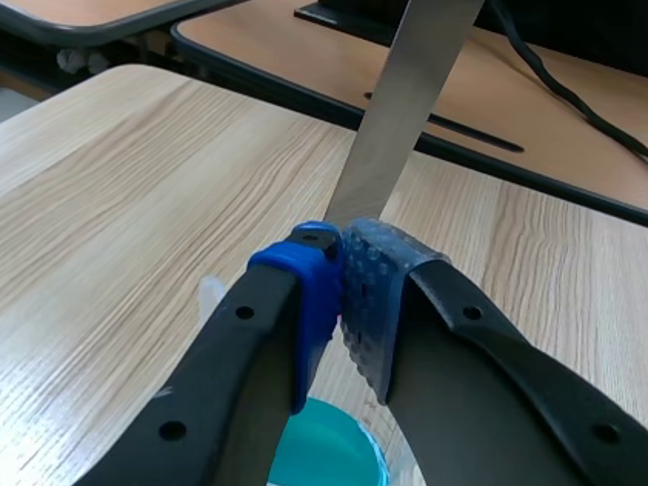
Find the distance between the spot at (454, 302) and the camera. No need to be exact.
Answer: Approx. 9 cm.
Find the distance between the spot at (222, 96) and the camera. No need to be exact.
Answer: Approx. 61 cm.
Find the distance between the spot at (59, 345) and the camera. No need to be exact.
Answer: Approx. 33 cm.
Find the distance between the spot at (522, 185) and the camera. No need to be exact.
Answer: Approx. 59 cm.
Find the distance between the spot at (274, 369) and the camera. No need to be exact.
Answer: Approx. 9 cm.
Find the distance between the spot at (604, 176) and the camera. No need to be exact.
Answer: Approx. 61 cm.
